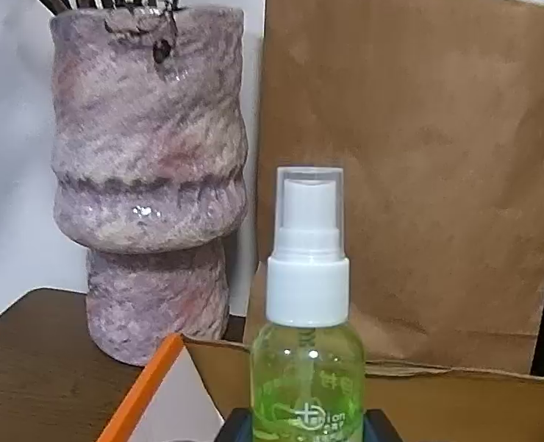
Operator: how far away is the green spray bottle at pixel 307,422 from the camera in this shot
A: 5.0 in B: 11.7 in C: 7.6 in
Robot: A
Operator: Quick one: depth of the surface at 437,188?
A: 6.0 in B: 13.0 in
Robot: B
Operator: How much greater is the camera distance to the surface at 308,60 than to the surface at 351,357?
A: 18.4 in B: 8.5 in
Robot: B
